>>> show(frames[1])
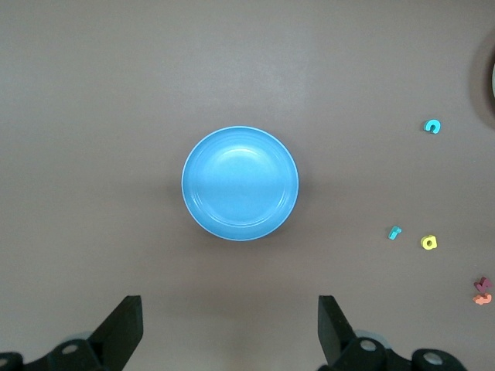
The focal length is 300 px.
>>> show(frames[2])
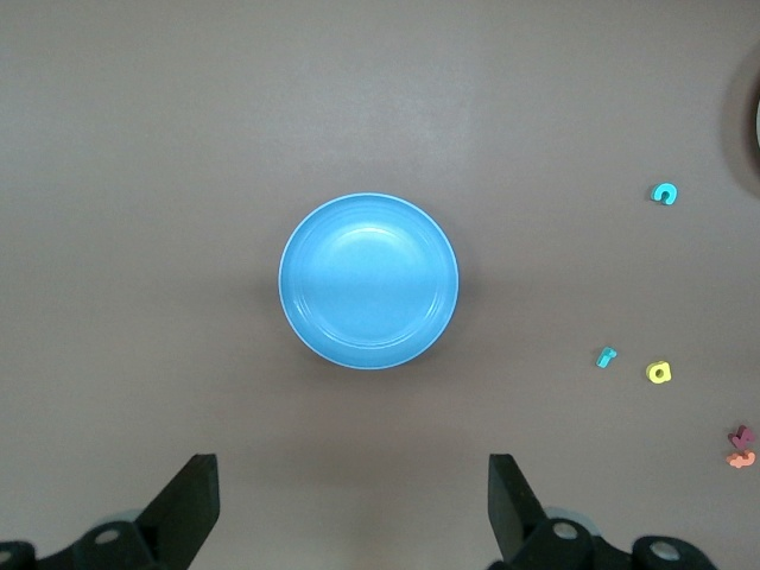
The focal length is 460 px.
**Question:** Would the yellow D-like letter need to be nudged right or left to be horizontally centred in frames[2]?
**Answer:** left

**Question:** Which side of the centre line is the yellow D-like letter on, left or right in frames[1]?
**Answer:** right

